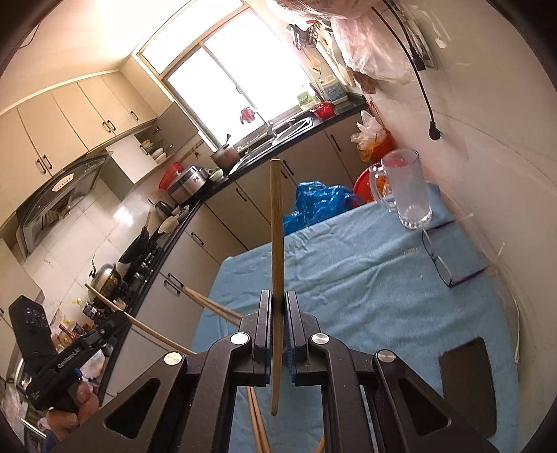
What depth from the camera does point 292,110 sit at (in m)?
1.639

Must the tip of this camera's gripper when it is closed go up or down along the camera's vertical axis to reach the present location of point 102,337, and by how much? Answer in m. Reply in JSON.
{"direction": "down", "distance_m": 0.072}

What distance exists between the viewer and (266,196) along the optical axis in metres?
1.593

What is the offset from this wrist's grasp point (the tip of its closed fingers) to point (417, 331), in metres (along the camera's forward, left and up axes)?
(0.125, -0.220, -0.103)

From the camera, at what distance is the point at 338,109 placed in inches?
47.71

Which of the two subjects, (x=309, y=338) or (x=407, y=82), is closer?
(x=309, y=338)

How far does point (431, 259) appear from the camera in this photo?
318mm

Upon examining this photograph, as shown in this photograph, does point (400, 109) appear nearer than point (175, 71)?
Yes

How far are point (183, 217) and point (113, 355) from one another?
3.587ft

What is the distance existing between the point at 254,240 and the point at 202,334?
4.589 feet

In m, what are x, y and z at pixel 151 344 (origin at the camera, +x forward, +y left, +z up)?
(0.903, 0.657, -0.551)

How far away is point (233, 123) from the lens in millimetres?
1823

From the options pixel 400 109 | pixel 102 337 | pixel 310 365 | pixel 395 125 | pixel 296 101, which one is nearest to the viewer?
pixel 310 365

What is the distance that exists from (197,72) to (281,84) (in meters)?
0.824

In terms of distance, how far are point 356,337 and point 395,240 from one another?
0.706 feet

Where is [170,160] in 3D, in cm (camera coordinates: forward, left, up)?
(198.0, 111.1, 85.8)

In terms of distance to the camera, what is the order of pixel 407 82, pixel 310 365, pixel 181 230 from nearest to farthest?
pixel 310 365, pixel 407 82, pixel 181 230

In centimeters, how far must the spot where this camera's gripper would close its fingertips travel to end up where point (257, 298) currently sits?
41.7

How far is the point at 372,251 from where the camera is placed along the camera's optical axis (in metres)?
0.421

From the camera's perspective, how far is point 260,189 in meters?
1.559

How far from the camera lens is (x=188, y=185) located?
5.213 ft

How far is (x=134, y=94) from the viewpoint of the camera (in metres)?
1.425

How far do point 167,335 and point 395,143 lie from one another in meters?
1.635

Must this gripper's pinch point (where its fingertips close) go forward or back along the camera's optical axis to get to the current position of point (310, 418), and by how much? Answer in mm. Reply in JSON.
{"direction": "forward", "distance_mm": 118}

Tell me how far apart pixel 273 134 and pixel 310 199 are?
1.022 m

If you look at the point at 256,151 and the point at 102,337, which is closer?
the point at 102,337

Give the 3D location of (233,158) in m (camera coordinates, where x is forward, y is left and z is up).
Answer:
(1.789, 0.372, 0.732)
